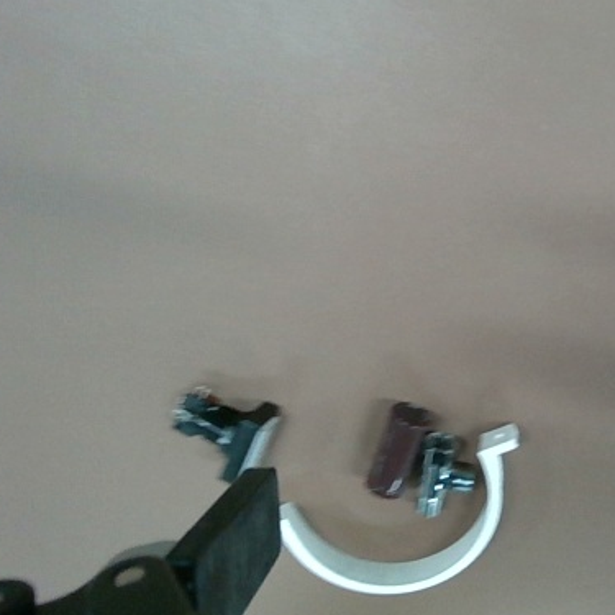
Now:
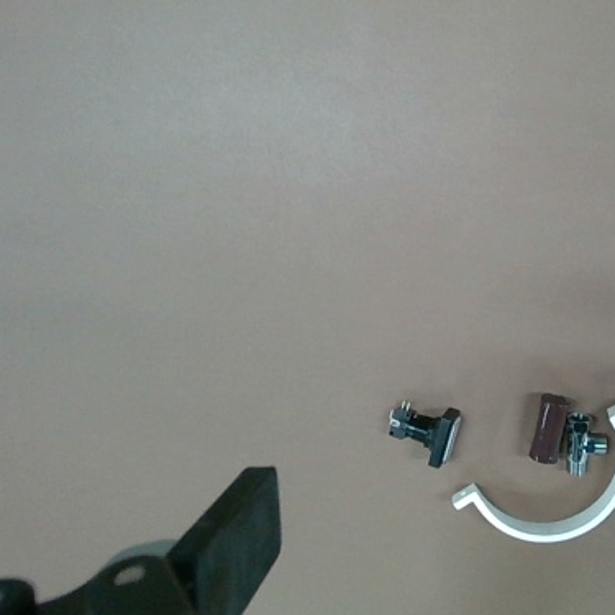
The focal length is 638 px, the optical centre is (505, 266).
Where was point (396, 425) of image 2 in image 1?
[184, 418]
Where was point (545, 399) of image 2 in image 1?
[397, 411]
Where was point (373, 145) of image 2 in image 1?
[186, 7]
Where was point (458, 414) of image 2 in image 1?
[276, 411]
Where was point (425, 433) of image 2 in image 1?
[221, 434]
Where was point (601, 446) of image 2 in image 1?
[465, 483]
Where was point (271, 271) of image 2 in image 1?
[18, 173]
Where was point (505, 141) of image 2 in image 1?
[388, 36]
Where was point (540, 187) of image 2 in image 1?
[431, 114]
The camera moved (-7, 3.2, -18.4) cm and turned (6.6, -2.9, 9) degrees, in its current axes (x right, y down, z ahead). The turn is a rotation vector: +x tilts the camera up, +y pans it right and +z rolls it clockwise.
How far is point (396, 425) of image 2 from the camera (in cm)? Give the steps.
Same point in image 1: (184, 418)
Lens distortion: small
Corrected for the turn = (184, 418) rotated by (-6.6, 2.9, -9) degrees = (245, 541)
Parallax in x = 245 − 396 = -151 px
Pixels from centre = 245 − 505 = -260 px
Depth = (focal length × move right − pixels from centre × move ahead) / parallax = (638 × (-7) − (-260) × (-18.4)) / (-151) = (-4466 − 4784) / (-151) = -9250 / (-151) = 61.3 cm
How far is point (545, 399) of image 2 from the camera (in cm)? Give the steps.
Same point in image 1: (397, 411)
Lens distortion: small
Corrected for the turn = (397, 411) rotated by (-6.6, 2.9, -9) degrees = (457, 502)
Parallax in y = 502 − 399 = 103 px
Pixels from centre = 502 − 266 = 236 px
Depth = (focal length × move down − pixels from centre × move ahead) / parallax = (638 × 3.2 − 236 × (-18.4)) / 103 = (2041.6 − (-4342.4)) / 103 = 6384 / 103 = 62.0 cm
